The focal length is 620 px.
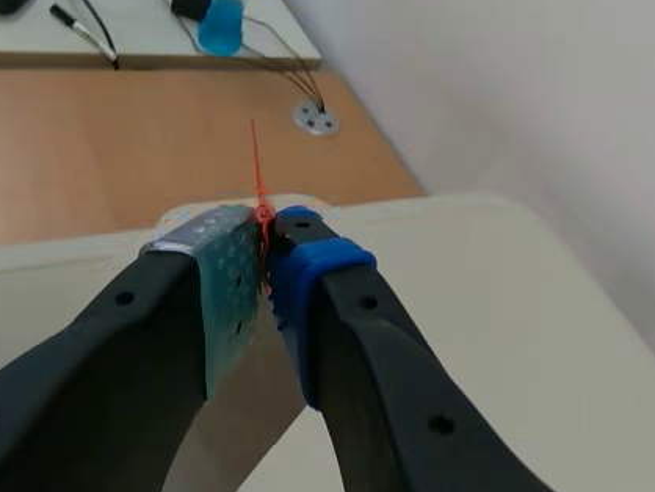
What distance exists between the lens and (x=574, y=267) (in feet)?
1.757

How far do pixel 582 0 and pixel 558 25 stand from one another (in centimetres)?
3.7

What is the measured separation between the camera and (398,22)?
2.873 feet

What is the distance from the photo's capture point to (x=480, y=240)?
0.516 meters

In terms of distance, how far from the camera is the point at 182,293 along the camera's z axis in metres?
0.097

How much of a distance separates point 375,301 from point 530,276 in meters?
0.447

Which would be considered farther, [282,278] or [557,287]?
[557,287]

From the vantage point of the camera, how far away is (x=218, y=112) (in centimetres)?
86.5

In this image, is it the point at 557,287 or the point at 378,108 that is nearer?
the point at 557,287

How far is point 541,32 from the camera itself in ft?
2.222

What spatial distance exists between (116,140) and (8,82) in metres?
0.162

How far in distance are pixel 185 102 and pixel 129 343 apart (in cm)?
82.3

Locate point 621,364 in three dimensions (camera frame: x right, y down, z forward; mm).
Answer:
(228, 92, 479)

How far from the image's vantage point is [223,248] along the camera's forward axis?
0.365ft

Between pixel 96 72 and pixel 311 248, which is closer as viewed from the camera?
pixel 311 248

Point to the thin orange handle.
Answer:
(259, 179)

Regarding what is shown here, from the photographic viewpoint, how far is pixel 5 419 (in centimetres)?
6.4

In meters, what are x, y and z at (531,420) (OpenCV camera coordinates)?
(0.137, 0.117, 0.417)
